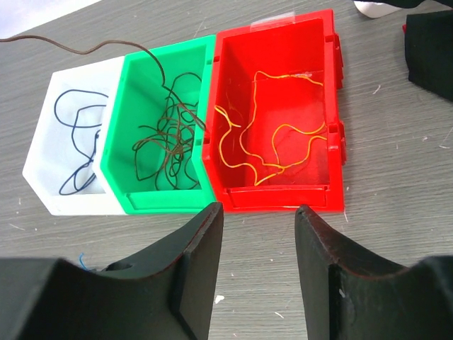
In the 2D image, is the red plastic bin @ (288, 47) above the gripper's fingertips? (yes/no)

Yes.

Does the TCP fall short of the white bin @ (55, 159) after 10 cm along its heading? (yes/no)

Yes.

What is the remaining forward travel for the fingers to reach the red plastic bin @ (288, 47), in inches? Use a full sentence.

The forward distance from the fingertips along the gripper's pointing direction to the red plastic bin @ (288, 47) is 8.8 in.

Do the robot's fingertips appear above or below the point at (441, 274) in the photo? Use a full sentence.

In the photo, the robot's fingertips are above the point at (441, 274).

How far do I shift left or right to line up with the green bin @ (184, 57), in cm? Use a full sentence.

Lining my fingers up with the green bin @ (184, 57) takes a sideways move of 8.4 cm to the left.

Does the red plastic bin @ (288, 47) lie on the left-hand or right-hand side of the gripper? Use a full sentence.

With respect to the fingers, the red plastic bin @ (288, 47) is located on the right.

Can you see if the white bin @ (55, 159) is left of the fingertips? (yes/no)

Yes.

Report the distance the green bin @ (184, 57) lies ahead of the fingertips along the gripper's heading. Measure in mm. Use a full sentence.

To be level with the green bin @ (184, 57), the gripper must still advance 238 mm.

